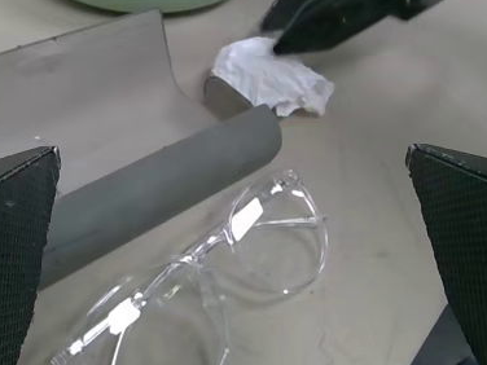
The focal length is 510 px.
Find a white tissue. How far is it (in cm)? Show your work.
Position in the image: (284, 84)
Opposite edges: (227, 46), (321, 115)
Size in the image = √((321 − 227)² + (115 − 46)²) = 117 px
Physical size ≈ 6.5 cm
Depth = focal length × physical size ÷ size in the image = 510 × 6.5 ÷ 117 = 28.3 cm
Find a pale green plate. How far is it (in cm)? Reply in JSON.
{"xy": [119, 1], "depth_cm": 35.0}
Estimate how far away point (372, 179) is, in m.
0.255
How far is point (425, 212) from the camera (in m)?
0.093
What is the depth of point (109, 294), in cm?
19.7
